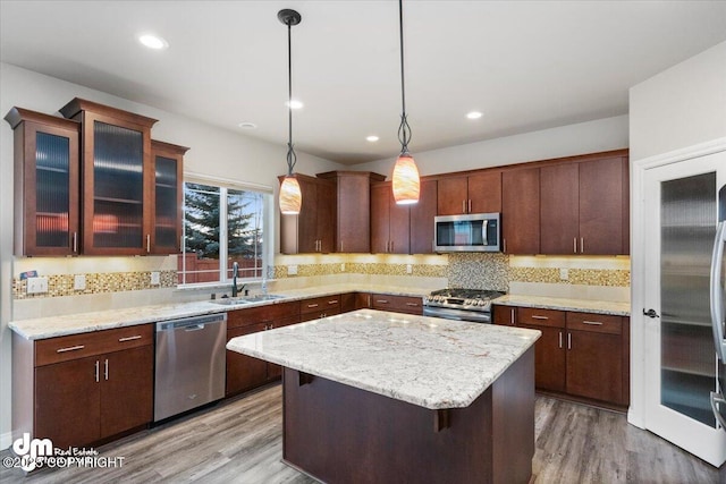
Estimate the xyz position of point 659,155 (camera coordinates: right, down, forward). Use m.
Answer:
(2.21, -0.64, 2.82)

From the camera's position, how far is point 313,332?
7.62 feet

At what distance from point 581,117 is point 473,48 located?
197 cm

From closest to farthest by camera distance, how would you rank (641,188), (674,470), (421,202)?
(674,470), (641,188), (421,202)

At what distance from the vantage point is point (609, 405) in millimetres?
3322

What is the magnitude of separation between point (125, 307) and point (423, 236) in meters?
3.24

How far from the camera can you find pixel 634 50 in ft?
8.25

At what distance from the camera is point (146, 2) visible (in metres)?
2.02

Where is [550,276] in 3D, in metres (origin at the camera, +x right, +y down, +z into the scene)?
(2.06, 0.37, 4.17)

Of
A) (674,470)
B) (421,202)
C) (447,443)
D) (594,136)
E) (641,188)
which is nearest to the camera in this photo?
(447,443)

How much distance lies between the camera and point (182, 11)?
2096 millimetres

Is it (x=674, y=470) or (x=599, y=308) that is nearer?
(x=674, y=470)

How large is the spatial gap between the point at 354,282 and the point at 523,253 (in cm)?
258

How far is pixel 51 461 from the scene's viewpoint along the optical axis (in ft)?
8.04

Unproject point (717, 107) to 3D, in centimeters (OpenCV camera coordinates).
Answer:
(228, -87, 244)

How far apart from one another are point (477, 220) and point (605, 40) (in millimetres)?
2156

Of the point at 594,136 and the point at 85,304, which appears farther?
the point at 594,136

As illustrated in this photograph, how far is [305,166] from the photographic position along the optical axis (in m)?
5.19

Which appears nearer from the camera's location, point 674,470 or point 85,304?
point 674,470

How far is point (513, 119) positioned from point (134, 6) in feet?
10.9

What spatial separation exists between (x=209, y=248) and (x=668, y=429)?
4334mm

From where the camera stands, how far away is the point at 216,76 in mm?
2887

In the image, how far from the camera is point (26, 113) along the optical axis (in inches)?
101
